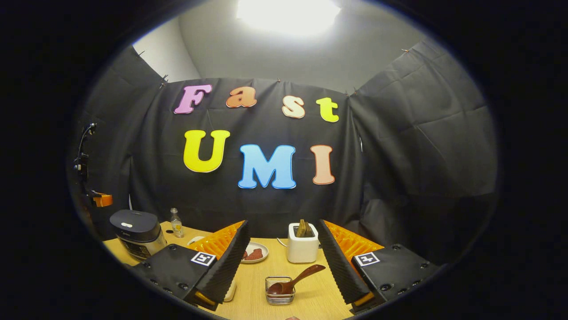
For this photo, is the spot at pixel (x=304, y=213) or the spot at pixel (x=327, y=105) closer to the camera?

The spot at pixel (x=304, y=213).

Farther one, the spot at pixel (x=319, y=257) or the spot at pixel (x=175, y=155)?

The spot at pixel (x=175, y=155).

Please determine whether the spot at pixel (x=298, y=236) is closer to the camera than the spot at pixel (x=297, y=204). Answer yes or no.

Yes.

distance camera the spot at pixel (x=183, y=180)
In mm, please.

725 mm.

In the actual world, the spot at pixel (x=327, y=105) is how far from the spot at pixel (x=304, y=213) in mm?

989 mm.

Kindly provide the distance between the spot at pixel (x=298, y=236) and the spot at pixel (x=175, y=155). In mm, please.

893 mm.

